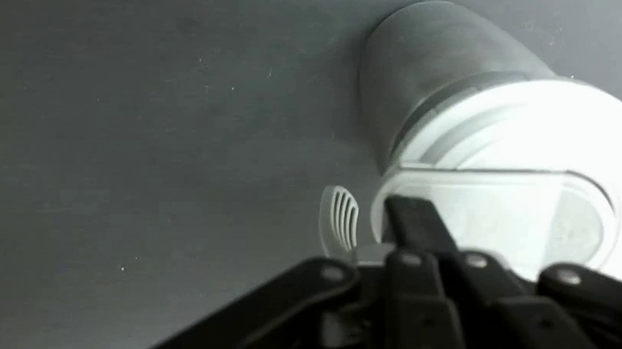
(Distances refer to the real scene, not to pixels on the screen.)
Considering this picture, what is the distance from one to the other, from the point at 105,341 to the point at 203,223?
15.9 cm

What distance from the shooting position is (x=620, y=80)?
1.299ft

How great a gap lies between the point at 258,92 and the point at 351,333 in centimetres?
31.0

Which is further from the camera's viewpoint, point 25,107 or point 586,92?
point 25,107

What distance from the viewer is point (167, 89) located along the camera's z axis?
0.418 metres

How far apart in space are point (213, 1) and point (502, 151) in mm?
271

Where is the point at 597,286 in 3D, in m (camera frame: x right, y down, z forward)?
(0.059, 0.023, 0.116)

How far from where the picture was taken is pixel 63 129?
435mm

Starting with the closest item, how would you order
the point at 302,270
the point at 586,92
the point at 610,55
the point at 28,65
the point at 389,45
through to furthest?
1. the point at 302,270
2. the point at 586,92
3. the point at 389,45
4. the point at 610,55
5. the point at 28,65

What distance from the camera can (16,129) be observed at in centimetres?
43.8

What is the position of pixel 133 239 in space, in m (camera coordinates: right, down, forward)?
(-0.147, 0.054, 0.469)

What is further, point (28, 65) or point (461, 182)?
point (28, 65)

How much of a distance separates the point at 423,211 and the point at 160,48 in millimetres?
303

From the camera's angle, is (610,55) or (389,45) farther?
(610,55)

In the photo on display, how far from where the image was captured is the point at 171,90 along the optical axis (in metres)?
0.418

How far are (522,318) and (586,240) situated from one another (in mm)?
104

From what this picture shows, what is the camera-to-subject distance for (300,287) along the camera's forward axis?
0.114m

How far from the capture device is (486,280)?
12.0cm

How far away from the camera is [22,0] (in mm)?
400

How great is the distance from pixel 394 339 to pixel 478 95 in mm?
114

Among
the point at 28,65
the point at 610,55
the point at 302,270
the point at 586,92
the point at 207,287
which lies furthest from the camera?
the point at 207,287

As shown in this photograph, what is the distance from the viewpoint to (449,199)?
0.604 feet

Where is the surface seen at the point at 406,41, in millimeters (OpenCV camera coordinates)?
(53, -74, 317)
